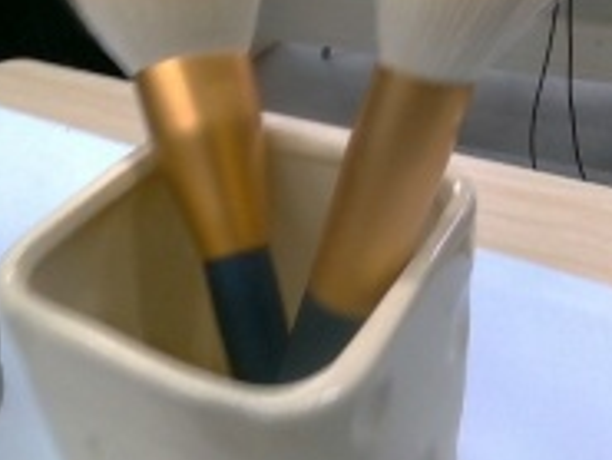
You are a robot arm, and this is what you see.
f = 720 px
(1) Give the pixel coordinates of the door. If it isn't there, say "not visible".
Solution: not visible
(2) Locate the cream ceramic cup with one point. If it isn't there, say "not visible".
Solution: <272, 435>
